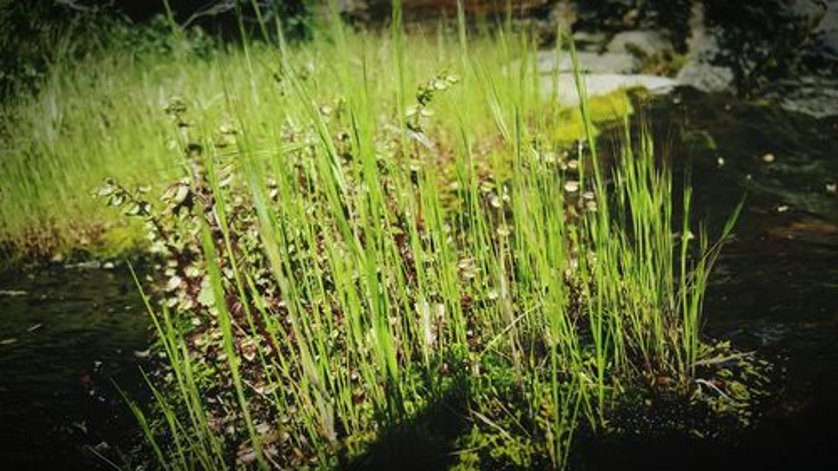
how far between the spot at (39, 171) and the gray rock at pixel (607, 86)
Answer: 48.9 inches
What's the depth to the gray rock at pixel (607, 86)?
Answer: Approximately 59.7 inches.
From the camera's viewpoint, is the spot at (39, 171) closer in than the spot at (750, 354)? Yes or no?
Answer: no
what is distance of the spot at (642, 25) to the camera
Answer: That's 71.4 inches.
